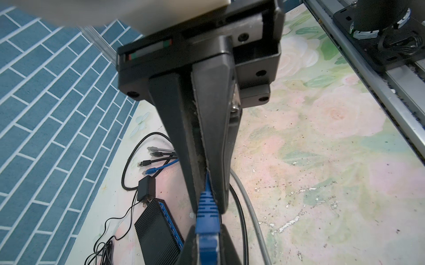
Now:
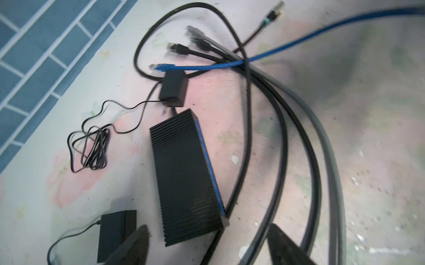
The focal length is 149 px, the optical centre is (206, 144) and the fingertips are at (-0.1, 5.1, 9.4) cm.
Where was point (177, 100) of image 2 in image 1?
[149, 195]
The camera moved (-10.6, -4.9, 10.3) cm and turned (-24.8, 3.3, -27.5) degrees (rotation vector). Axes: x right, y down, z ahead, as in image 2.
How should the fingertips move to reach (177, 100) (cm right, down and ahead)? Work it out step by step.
Same point in image 1: (149, 195)
Lens distortion: small
Without the rotation = (149, 195) rotated by (24.8, -3.3, 27.5) degrees = (138, 97)
Disparity in x = 138 - 177 = -39 px
Pixels from centre = 138 - 206 = -68 px
Depth = (focal length * move right - pixels from centre * move ahead) / disparity = (149 * (-10.6) - (-68) * 10.3) / (-39) = (-1579.4 - (-700.4)) / (-39) = -879 / (-39) = 22.5 cm
Right of the camera ~ -4.4 cm
Down from the camera ~ -6.3 cm
From the fingertips = (right, down, depth) - fingertips = (-4.4, -6.3, 22.5) - (-0.1, 5.1, 9.4) = (-4.3, -11.4, 13.1) cm
Between the fingers? no
